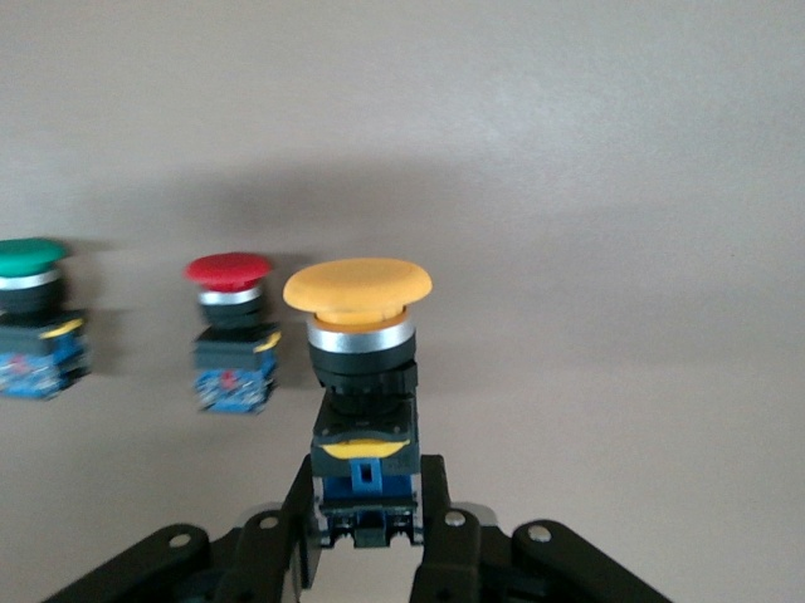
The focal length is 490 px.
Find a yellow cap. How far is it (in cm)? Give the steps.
Location: (359, 289)
Edge pixels: (284, 296), (431, 286)
Span in the image = √((431 - 284)² + (296 - 286)²) = 147 px
Real span ≈ 4.0 cm
Distance from the camera = focal length × real span / span in the image = 490 × 4.0 / 147 = 13.3 cm
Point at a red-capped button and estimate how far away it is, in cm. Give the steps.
Location: (228, 273)
Edge pixels: (185, 272), (268, 272)
Span in the image = 268 - 185 = 83 px
Real span ≈ 3.8 cm
Distance from the camera = focal length × real span / span in the image = 490 × 3.8 / 83 = 22.4 cm
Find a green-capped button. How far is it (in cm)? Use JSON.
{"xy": [23, 256], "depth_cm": 23.1}
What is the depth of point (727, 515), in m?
0.29
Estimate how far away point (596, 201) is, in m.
0.24
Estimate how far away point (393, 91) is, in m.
0.23
